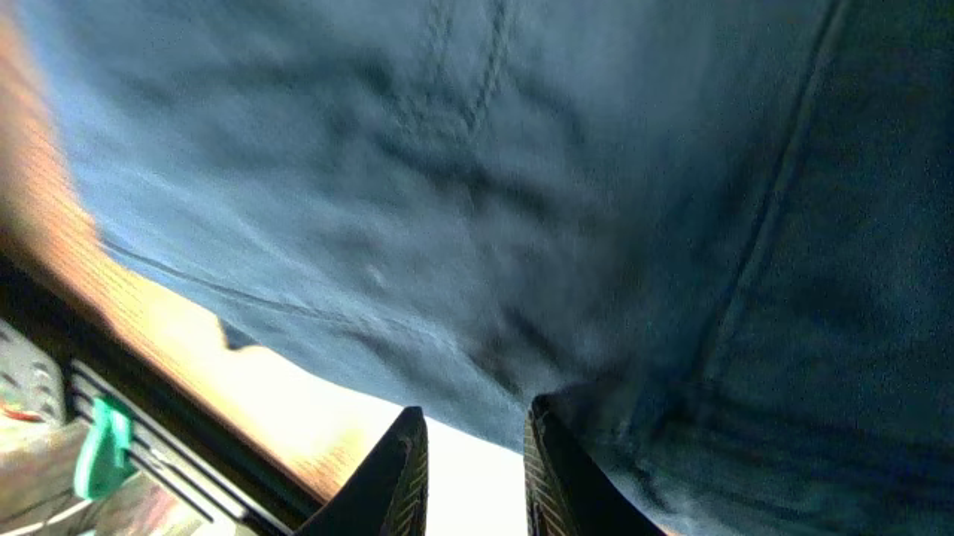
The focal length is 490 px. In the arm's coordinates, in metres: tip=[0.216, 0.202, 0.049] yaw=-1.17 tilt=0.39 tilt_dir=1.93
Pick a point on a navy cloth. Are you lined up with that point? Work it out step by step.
Navy cloth: pixel (594, 203)
Going straight down, the gripper lands at: (541, 320)
Gap right in the picture ~ 0.011 m
Gap up in the picture ~ 0.036 m
Picture right, in the arm's axes = (cos(yaw), sin(yaw)) = (cos(-1.17), sin(-1.17)) = (0.390, -0.921)
Picture up, in the arm's axes = (-sin(yaw), cos(yaw)) = (0.921, 0.390)
Move = gap right * picture right + gap up * picture up = 0.011 * (0.390, -0.921) + 0.036 * (0.921, 0.390) = (0.037, 0.004) m
New position = tip + move = (0.216, 0.202) + (0.037, 0.004) = (0.253, 0.206) m
Length of the move = sqrt(0.037**2 + 0.004**2) = 0.037 m
Lined up (within 0.02 m)? 0.037 >= 0.02, so no
